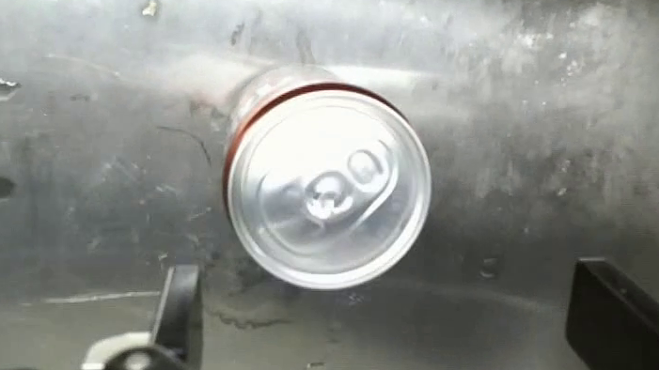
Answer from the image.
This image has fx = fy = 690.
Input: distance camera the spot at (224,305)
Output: Approximately 11.8 inches
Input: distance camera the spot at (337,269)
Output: Approximately 7.4 inches
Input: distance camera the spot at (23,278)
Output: Approximately 11.0 inches
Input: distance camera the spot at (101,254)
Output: Approximately 11.1 inches
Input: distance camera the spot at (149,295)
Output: Approximately 11.4 inches
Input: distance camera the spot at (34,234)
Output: Approximately 10.9 inches
